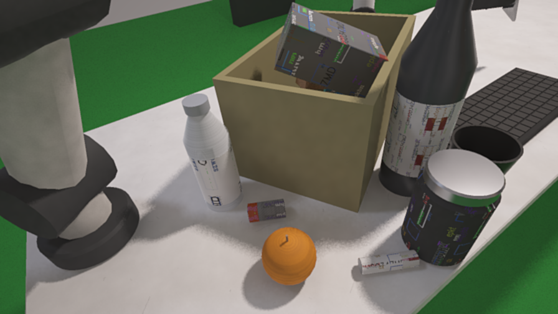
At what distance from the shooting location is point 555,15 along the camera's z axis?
895mm

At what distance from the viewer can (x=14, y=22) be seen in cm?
16.2

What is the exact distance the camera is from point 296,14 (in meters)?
0.361

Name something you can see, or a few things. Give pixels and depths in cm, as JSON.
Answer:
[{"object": "jar", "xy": [451, 205], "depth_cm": 27.3}, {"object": "box", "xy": [328, 52], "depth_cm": 35.9}, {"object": "battery", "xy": [388, 261], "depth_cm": 32.7}]

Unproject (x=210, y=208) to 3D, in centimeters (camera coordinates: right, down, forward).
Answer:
(-10.0, 7.5, 42.7)

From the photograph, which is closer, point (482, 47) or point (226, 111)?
point (226, 111)

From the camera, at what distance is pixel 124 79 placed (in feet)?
8.281

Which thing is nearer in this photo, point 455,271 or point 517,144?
point 455,271

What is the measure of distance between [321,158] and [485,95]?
0.416m

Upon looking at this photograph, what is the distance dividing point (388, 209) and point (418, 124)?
0.127 meters

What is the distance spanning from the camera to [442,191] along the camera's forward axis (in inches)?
10.71

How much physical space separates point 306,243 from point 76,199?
0.856ft

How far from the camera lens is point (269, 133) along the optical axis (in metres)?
0.382

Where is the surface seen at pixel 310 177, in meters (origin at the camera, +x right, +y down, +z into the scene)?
(0.043, 0.028, 0.399)

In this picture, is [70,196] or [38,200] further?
[70,196]

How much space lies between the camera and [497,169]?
0.280m

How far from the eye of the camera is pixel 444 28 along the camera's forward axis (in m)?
0.283

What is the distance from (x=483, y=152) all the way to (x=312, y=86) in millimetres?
263
